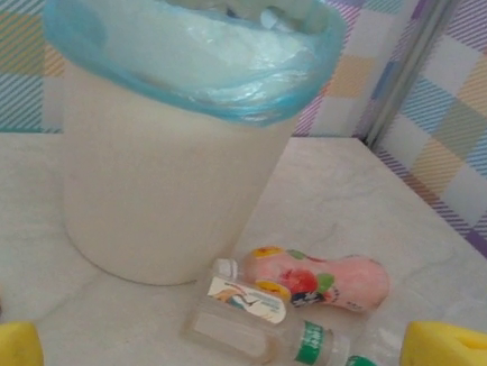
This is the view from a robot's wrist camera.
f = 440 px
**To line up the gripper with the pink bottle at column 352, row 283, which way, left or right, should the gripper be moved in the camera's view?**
right

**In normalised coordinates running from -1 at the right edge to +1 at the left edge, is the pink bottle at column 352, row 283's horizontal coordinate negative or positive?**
negative

